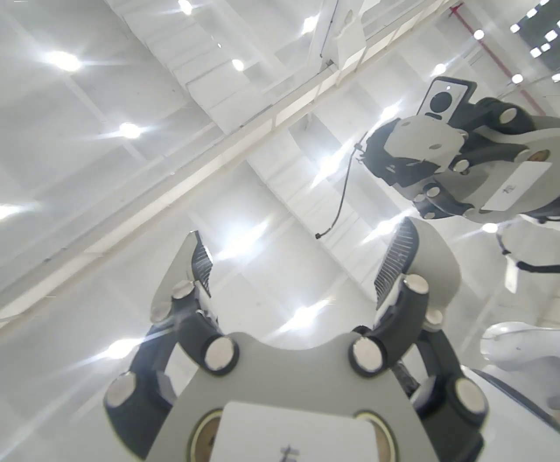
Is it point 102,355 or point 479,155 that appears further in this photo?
point 102,355

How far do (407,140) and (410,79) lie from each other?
541.2 cm

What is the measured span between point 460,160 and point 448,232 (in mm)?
4754

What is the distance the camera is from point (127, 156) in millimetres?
2872

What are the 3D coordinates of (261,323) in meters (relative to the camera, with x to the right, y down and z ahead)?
(-0.533, 1.628, 2.947)

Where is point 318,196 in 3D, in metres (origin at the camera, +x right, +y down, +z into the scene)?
(0.358, -0.328, 3.294)

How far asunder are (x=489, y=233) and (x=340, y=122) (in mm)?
3967

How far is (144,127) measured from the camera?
9.667 ft

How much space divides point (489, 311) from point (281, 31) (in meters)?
6.765

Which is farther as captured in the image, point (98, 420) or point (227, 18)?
point (227, 18)

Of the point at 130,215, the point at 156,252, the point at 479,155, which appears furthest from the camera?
the point at 156,252

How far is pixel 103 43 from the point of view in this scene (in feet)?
9.412

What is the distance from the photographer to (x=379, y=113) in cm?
401.5

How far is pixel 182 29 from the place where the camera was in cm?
284.2

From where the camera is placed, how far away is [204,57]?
9.252ft

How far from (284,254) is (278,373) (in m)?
3.278

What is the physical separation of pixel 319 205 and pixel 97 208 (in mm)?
3048

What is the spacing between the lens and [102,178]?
9.044 ft

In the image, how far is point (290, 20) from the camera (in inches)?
151.18

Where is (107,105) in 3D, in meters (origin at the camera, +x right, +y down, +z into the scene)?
(-2.642, -1.544, 2.729)

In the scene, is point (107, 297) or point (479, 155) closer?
point (479, 155)

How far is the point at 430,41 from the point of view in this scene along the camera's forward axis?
13.936ft

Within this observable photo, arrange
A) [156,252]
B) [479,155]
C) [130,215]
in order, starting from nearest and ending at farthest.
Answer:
[479,155], [130,215], [156,252]
